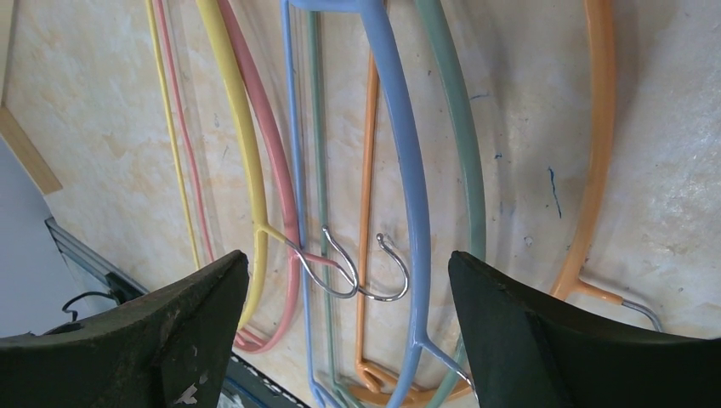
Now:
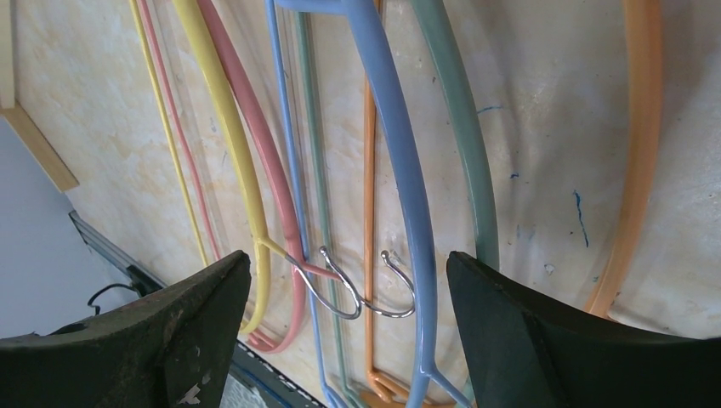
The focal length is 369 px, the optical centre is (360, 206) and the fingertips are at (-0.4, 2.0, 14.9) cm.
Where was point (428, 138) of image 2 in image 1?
[422, 126]
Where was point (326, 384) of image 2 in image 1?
[314, 381]
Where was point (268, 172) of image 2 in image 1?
[273, 160]
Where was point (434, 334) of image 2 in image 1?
[427, 310]
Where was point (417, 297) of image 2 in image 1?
[412, 275]
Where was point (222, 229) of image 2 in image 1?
[216, 226]
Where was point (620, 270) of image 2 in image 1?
[587, 237]
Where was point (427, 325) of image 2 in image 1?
[420, 300]
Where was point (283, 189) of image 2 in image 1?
[285, 177]
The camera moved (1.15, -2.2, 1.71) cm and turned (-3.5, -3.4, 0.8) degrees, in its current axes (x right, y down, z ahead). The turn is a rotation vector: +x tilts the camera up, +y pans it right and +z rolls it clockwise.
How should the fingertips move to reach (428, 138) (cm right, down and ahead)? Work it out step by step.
In image 1: (422, 126)
Lens distortion: small
Without the rotation = (422, 126) rotated by (3.5, 3.4, -0.8) degrees = (445, 100)
Disparity in y = 100 - 138 = -38 px
Pixels from centre = 100 - 206 = -106 px
Depth = (focal length * move down - pixels from centre * move ahead) / disparity = (369 * (-2.2) - (-106) * 1.71) / (-38) = (-811.8 - (-181.26)) / (-38) = -630.54 / (-38) = 16.6 cm
Right of the camera = (x - centre x) * depth / focal length = (428 - 360) * 16.6 / 369 = 3.1 cm
Down from the camera = (y - centre y) * depth / focal length = (138 - 206) * 16.6 / 369 = -3.1 cm
From the fingertips = (right, down, depth) - fingertips = (3.1, -3.1, 16.6) - (-0.4, 2.0, 14.9) = (3.5, -5.1, 1.7) cm
If I closed now, would that point be between the fingertips? no
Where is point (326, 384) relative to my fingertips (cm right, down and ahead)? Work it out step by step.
In image 1: (314, 381)
Lens distortion: small
Without the rotation = (314, 381) rotated by (3.5, 3.4, -0.8) degrees = (339, 354)
Disparity in y = 354 - 384 = -30 px
Pixels from centre = 354 - 206 = 148 px
Depth = (focal length * move down - pixels from centre * move ahead) / disparity = (369 * (-2.2) - 148 * 1.71) / (-30) = (-811.8 - 253.08) / (-30) = -1064.88 / (-30) = 35.5 cm
Right of the camera ≈ -3.3 cm
Down from the camera ≈ 17.3 cm
From the fingertips = (right, down, depth) - fingertips = (-3.3, 17.3, 35.5) - (-0.4, 2.0, 14.9) = (-2.9, 15.3, 20.6) cm
If I closed now, would that point be between the fingertips? no
